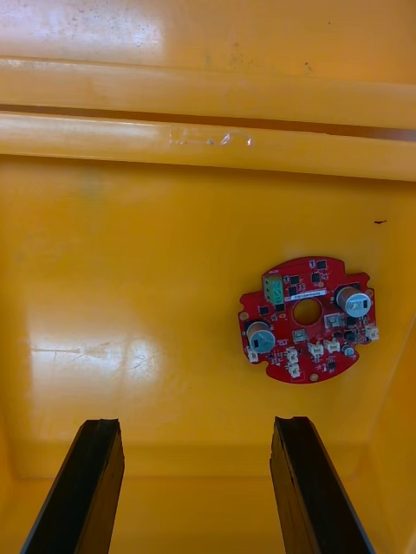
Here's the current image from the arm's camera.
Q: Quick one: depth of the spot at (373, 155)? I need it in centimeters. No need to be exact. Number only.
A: 13
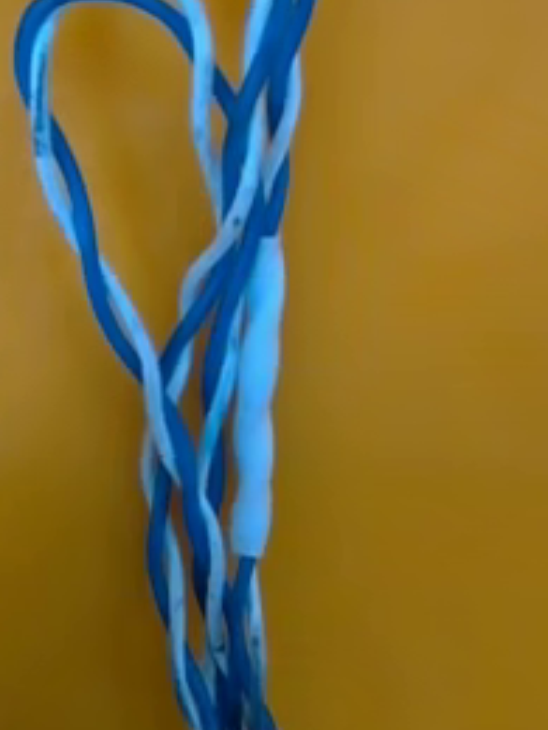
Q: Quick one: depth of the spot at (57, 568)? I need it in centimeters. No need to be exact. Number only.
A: 8
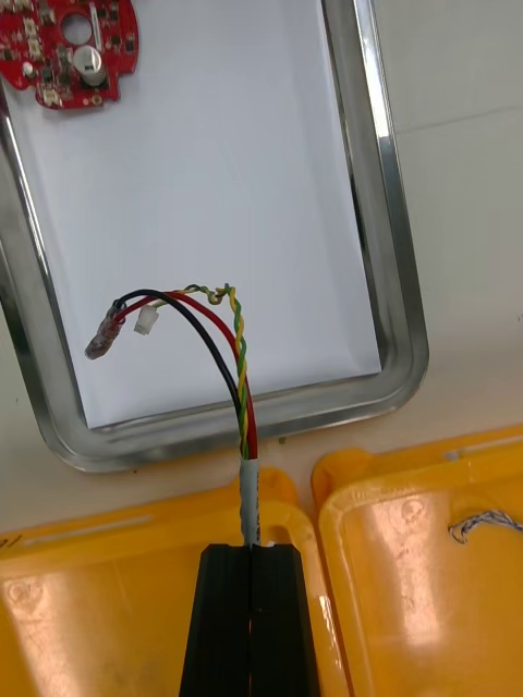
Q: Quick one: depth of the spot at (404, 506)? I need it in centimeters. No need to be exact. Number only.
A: 32
